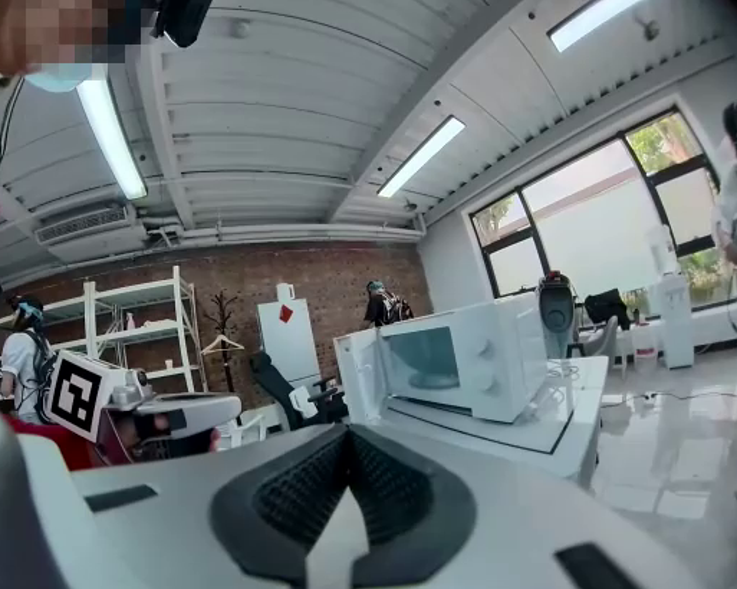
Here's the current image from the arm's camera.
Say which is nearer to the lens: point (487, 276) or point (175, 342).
point (175, 342)
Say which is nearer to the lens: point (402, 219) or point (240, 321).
point (240, 321)
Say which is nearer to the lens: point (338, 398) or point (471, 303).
point (338, 398)
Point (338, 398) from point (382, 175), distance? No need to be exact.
around 9 feet
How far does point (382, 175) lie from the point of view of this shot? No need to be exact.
around 9 feet
